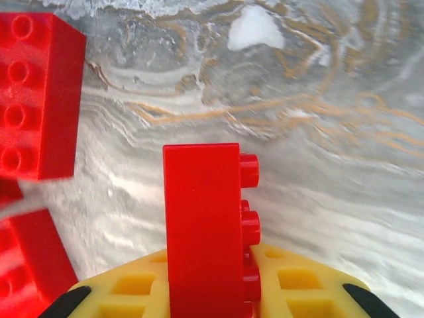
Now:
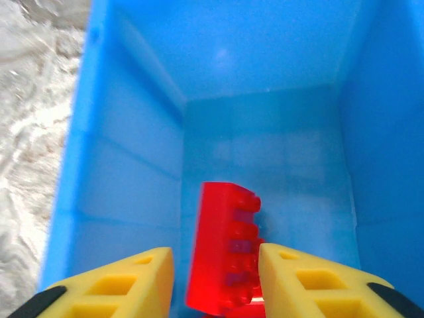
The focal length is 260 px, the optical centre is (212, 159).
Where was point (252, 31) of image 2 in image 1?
out of view
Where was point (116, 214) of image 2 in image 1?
out of view
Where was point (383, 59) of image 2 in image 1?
out of view
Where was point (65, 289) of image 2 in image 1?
on the gripper
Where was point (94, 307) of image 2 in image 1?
on the gripper
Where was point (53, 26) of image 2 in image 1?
out of view
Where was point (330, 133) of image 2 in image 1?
out of view
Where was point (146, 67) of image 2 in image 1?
out of view
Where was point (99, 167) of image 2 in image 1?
out of view
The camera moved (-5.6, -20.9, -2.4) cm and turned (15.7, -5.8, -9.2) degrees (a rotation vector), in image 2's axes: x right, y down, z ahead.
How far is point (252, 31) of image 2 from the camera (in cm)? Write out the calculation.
In image 1: out of view, so can't triangulate
Depth ≈ 15.5 cm
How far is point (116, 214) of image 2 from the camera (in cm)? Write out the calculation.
In image 1: out of view, so can't triangulate
Depth ≈ 12.8 cm
